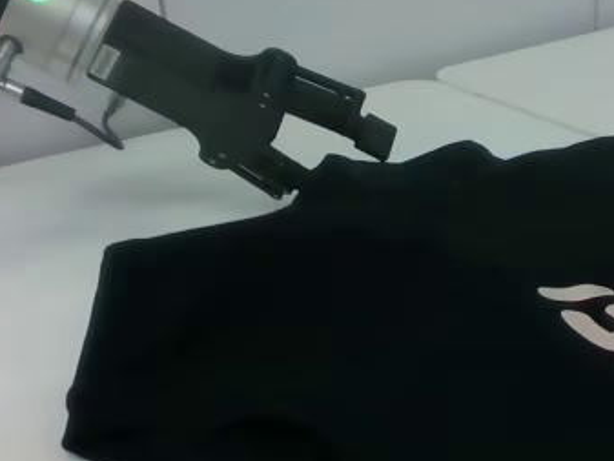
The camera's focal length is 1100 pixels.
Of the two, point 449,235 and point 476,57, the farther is point 476,57.
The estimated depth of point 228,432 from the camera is 40cm.
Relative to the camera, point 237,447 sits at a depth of 39cm.
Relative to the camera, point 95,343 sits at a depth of 47cm.
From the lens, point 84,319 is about 52cm away.
